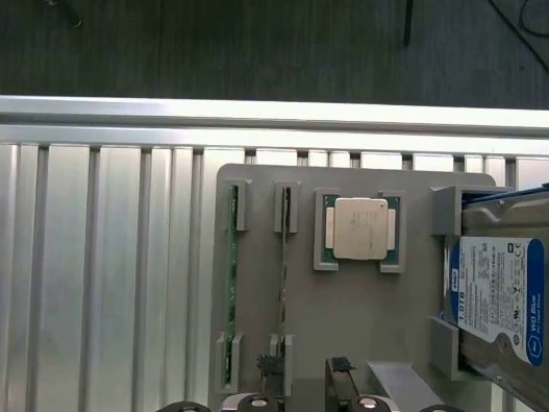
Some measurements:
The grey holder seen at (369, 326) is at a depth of 29.5 centimetres.
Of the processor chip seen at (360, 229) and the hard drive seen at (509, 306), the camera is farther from the processor chip.
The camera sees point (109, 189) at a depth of 31.5 centimetres.
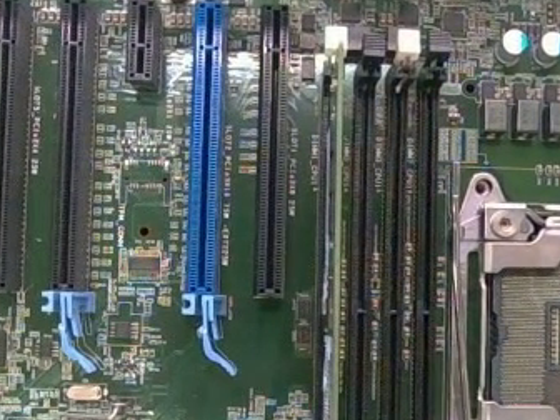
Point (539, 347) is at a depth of 20.0 centimetres.
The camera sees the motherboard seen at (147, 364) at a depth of 20.4 centimetres.
